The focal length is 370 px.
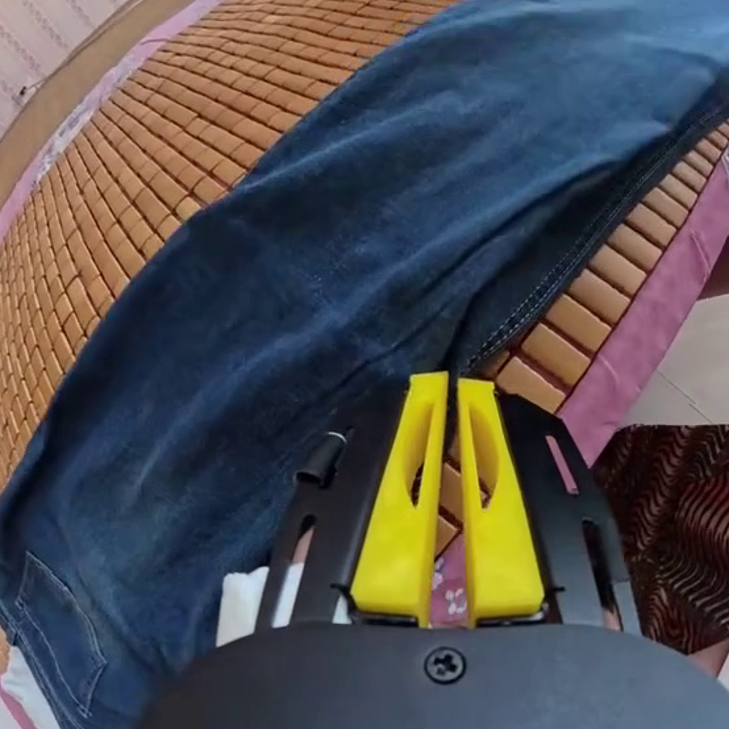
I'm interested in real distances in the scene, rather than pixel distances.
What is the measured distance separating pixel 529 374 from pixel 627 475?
0.427 m

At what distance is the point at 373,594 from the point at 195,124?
492mm

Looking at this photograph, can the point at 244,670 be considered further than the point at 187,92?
No

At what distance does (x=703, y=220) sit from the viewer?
194 mm

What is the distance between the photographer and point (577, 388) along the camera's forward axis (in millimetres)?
191

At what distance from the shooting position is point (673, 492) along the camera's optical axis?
32.5 cm

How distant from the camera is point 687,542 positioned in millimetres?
263

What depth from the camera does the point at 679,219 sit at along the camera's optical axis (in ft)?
0.616

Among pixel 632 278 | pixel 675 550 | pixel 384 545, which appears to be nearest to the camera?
pixel 384 545

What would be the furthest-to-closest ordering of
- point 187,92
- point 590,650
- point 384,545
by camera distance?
point 187,92 → point 384,545 → point 590,650

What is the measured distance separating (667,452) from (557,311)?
1.200 ft

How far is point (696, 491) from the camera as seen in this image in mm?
280

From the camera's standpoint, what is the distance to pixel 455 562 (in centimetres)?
19.2

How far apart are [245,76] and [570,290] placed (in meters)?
0.447

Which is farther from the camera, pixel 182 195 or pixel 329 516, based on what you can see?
pixel 182 195

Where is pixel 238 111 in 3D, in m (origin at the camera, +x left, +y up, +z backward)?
(0.154, 0.273, -0.354)

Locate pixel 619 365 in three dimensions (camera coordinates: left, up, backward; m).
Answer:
(-0.161, 0.000, -0.199)

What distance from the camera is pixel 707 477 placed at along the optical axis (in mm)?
270

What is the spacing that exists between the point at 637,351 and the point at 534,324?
0.082 m

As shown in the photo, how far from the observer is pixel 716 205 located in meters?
0.196

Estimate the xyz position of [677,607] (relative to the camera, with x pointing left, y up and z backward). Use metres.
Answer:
(-0.309, -0.261, -0.240)

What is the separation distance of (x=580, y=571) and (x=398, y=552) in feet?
0.119

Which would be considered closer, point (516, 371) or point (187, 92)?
point (516, 371)
